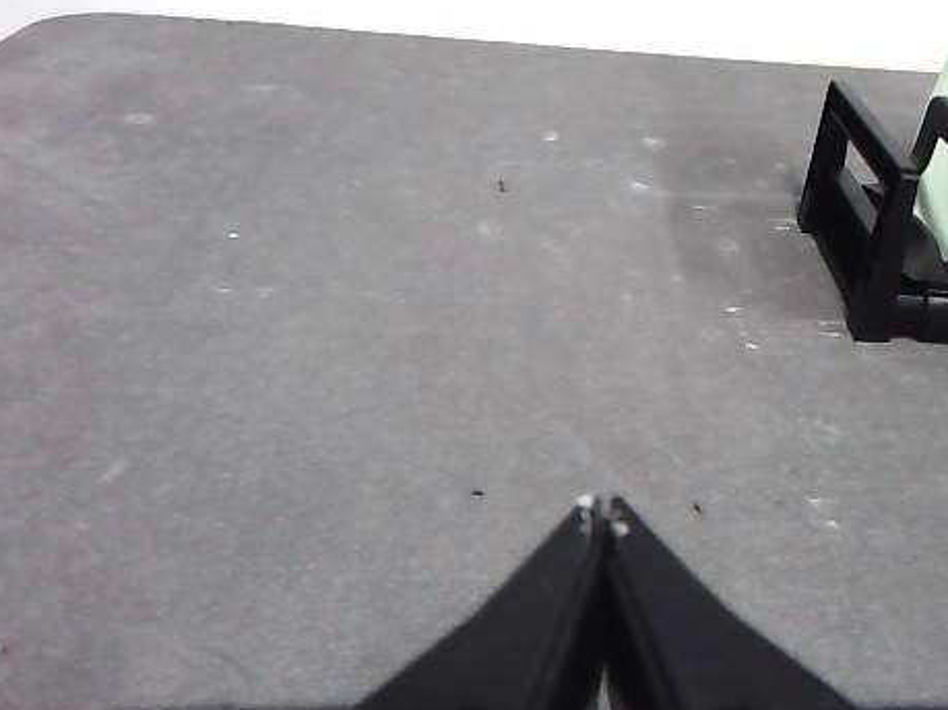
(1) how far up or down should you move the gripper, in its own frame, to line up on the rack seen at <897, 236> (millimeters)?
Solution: down: 29mm
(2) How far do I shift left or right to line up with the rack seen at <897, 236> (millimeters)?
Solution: right: 126mm
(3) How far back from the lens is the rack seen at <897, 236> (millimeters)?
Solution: 403mm
